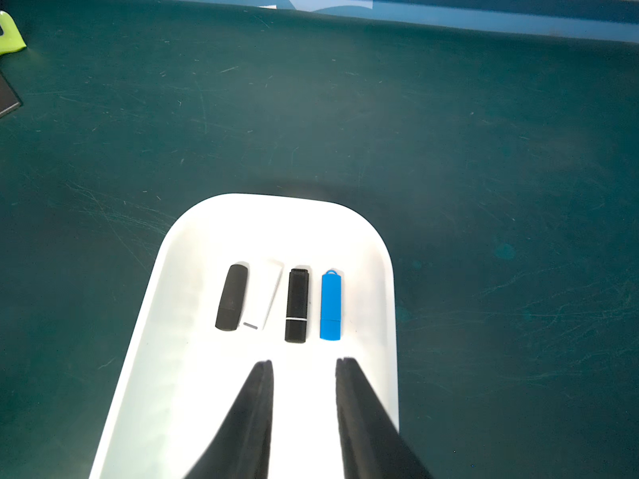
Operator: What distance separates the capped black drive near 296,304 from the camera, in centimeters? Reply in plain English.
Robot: Relative to the camera, the capped black drive near 296,304 sits at a depth of 23.7 cm.
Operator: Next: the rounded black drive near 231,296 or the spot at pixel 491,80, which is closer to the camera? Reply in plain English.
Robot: Between the rounded black drive near 231,296 and the spot at pixel 491,80, the one closer to the camera is the rounded black drive near 231,296.
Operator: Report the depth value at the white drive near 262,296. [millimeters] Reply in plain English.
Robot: In camera coordinates, the white drive near 262,296 has a depth of 241 mm.
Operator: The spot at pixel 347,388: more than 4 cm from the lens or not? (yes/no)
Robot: yes
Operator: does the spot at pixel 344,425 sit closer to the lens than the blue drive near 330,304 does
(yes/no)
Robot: yes
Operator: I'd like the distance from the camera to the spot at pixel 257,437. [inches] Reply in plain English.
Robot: Looking through the camera, the spot at pixel 257,437 is about 2.7 in away.
